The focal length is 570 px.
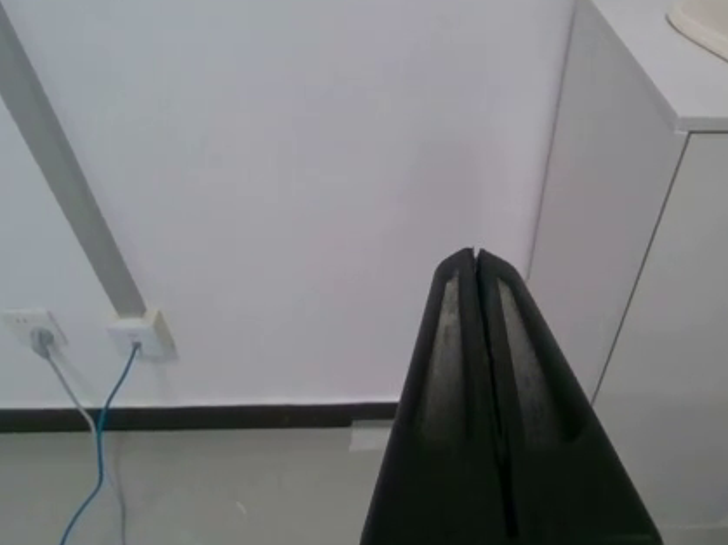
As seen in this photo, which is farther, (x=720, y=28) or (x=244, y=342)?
(x=244, y=342)

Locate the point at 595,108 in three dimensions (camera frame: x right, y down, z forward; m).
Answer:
(0.228, -0.163, 0.548)

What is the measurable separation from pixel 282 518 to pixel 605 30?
951mm

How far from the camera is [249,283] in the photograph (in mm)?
926

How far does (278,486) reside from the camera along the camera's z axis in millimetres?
1104

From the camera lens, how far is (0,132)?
0.773 m

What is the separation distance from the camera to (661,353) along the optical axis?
519mm

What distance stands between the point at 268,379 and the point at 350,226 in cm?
40.5

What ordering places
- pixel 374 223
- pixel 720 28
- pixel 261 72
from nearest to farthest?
1. pixel 720 28
2. pixel 261 72
3. pixel 374 223

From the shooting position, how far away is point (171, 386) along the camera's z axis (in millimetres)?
1120

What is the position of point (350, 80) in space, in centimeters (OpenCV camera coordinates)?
(-1.5, -22.7, 69.1)

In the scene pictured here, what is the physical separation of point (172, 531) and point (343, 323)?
50.5 centimetres

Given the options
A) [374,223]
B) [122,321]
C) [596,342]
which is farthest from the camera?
[122,321]

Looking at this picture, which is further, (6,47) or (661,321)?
(6,47)

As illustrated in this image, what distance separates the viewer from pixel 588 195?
1.885 feet

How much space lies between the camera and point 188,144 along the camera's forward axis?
76.2cm

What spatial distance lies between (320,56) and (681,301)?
471 mm

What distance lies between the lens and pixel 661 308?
0.475 m

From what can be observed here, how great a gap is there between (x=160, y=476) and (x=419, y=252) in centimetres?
69.5

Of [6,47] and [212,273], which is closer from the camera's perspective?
[6,47]

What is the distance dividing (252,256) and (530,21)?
0.504m

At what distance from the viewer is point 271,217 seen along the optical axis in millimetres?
833

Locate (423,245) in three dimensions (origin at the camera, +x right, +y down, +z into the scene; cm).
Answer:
(8.9, -4.0, 85.5)
